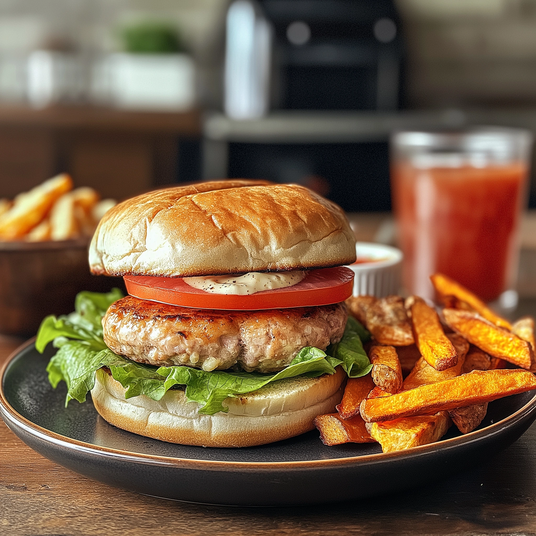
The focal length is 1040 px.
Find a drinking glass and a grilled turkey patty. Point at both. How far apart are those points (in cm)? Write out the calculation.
Drinking glass: at (460, 206), depth ≈ 68.8 cm
Grilled turkey patty: at (218, 334), depth ≈ 41.3 cm
Difference in the image plane ≈ 16.1 cm
Depth difference = 68.8 - 41.3 = 27.5 cm
Distance = √(difference in the image plane² + depth difference²) = √(16.1² + 27.5²) = 31.9 cm
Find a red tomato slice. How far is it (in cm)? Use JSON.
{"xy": [274, 298], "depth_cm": 42.1}
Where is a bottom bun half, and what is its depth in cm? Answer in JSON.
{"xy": [222, 429], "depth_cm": 40.4}
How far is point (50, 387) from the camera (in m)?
0.471
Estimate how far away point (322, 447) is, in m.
0.404
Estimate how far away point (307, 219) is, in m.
0.425
